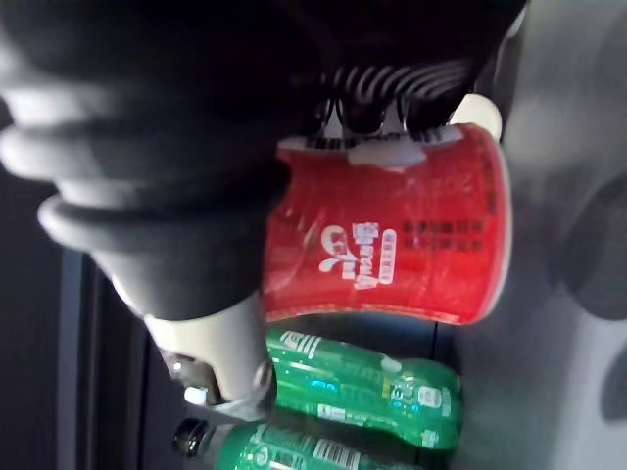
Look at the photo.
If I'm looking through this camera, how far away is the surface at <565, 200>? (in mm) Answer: It's roughly 107 millimetres from the lens.
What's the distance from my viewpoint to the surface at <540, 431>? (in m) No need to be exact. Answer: About 0.11 metres.
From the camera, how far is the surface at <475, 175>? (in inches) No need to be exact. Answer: Its depth is about 3 inches.
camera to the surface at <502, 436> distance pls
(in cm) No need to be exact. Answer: The depth is 13 centimetres.
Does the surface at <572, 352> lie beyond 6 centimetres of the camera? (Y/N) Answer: Y
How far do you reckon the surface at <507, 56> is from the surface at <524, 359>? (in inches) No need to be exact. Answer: Roughly 7 inches.
